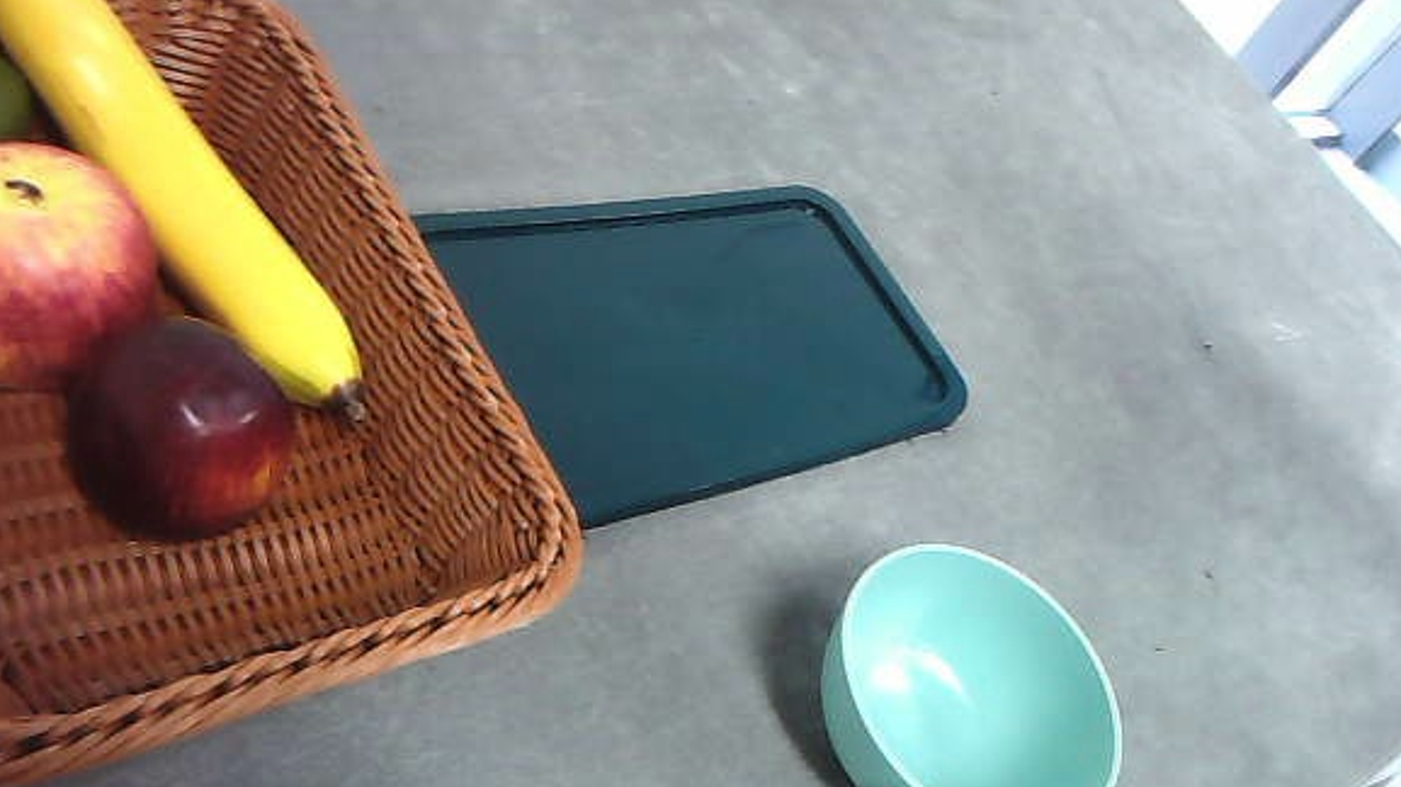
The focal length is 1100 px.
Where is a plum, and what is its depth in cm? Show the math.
Pixel: (183, 423)
Endpoints: (100, 511), (251, 360)
Apparent size = √((251 - 100)² + (511 - 360)²) = 214 px
True size ≈ 6.4 cm
Depth = focal length × true size / apparent size = 1100 × 6.4 / 214 = 32.9 cm
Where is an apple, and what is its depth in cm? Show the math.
Pixel: (37, 253)
Endpoints: (59, 149), (59, 387)
Apparent size = 387 - 149 = 238 px
True size ≈ 7.2 cm
Depth = focal length × true size / apparent size = 1100 × 7.2 / 238 = 33.3 cm
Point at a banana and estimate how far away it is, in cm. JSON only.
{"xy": [183, 180], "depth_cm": 37.8}
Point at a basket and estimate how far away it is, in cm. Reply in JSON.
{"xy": [319, 535], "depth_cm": 38.0}
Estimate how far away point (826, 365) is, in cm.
54.7
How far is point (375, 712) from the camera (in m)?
0.37
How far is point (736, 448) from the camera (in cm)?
49.0
